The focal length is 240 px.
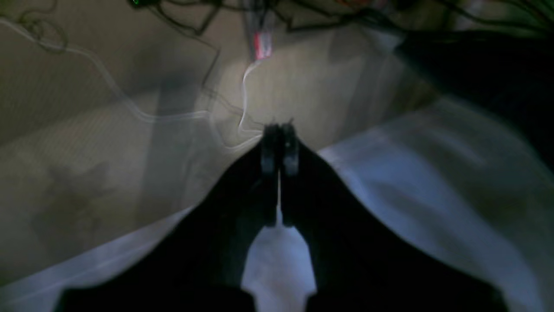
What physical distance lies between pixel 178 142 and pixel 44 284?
823 mm

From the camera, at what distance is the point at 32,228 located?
2.745 feet

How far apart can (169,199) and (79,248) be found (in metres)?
0.43

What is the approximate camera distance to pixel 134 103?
2.300 ft

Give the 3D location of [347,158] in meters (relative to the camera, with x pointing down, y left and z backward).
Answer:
(0.002, -0.348, -1.244)

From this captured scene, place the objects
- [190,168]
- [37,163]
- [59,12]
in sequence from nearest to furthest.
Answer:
1. [59,12]
2. [37,163]
3. [190,168]

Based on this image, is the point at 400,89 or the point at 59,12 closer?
the point at 59,12

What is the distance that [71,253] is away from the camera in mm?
1009

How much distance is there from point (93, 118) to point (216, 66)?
38.8 cm

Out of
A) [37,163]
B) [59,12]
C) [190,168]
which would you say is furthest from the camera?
[190,168]

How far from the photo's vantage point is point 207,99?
79.3cm

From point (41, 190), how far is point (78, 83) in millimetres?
420

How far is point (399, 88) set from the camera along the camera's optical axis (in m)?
1.19

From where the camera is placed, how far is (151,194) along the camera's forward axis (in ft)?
3.21

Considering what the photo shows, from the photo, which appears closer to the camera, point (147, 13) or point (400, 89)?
point (147, 13)

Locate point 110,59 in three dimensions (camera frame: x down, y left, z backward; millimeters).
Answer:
(-255, 444, -602)

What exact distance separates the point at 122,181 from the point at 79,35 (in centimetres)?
50.9

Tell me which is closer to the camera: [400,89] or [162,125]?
[162,125]

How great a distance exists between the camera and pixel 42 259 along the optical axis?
0.96 metres

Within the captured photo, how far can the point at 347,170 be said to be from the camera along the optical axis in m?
1.21

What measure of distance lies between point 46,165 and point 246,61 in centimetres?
69.8

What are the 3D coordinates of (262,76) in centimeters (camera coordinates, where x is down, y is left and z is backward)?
(-28.6, 6.7, -82.1)

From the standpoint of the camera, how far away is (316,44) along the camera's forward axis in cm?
82.0
